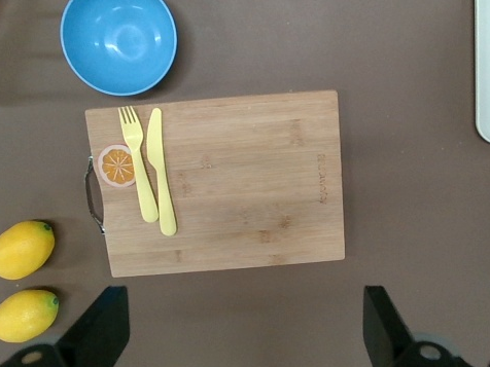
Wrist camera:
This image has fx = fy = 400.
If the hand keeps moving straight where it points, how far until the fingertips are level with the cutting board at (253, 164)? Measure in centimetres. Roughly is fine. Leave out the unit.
37
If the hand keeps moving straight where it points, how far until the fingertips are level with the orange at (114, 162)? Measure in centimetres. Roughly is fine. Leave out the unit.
36
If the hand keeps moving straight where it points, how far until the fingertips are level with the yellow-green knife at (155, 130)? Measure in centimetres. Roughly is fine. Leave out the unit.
36
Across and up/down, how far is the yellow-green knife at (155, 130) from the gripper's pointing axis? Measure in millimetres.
142 to the left, then 49 up
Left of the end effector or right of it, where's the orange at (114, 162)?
left
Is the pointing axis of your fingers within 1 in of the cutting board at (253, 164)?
yes
